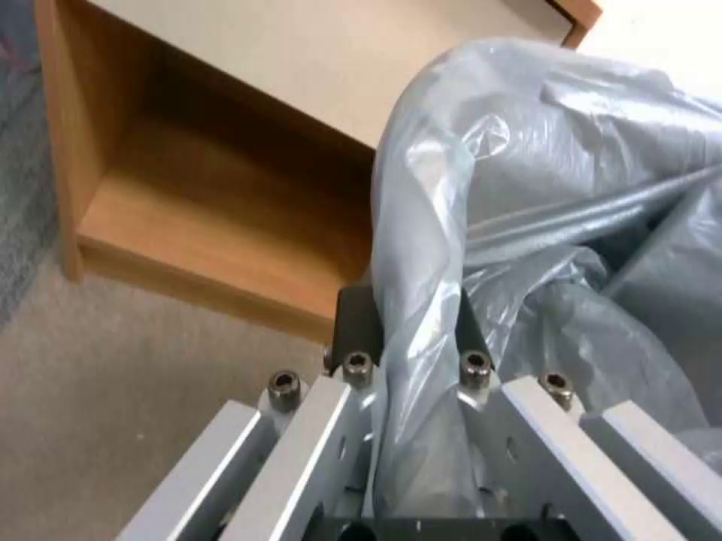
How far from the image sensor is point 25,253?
0.430 m

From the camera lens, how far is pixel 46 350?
392mm

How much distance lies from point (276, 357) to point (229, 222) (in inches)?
6.04

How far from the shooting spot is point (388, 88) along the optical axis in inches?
12.08

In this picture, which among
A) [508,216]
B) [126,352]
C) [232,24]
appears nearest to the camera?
[508,216]

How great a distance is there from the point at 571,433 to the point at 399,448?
1.54 inches

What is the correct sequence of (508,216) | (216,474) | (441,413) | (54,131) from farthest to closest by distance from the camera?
(54,131) → (508,216) → (441,413) → (216,474)

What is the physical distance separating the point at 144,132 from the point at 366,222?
1.133ft

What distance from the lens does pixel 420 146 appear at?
116 mm

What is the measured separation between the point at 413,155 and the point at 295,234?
44.7 cm

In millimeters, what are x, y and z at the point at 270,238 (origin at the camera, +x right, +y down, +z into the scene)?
(-130, -37, 522)

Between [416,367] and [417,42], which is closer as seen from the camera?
[416,367]

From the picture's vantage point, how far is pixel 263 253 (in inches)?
19.78

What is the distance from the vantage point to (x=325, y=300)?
51.4cm

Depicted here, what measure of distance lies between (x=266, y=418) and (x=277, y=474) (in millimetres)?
22

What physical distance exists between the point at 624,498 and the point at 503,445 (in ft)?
0.087

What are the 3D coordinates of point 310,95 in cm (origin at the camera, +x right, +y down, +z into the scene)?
(-4.4, -11.3, 31.0)

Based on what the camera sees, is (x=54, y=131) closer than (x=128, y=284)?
Yes

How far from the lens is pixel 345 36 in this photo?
0.280 m

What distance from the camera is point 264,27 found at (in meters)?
0.275

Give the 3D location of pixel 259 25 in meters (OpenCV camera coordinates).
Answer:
(-0.077, -0.140, 0.274)

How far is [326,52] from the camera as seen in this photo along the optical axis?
0.288 metres

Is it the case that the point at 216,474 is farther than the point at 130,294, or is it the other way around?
the point at 130,294
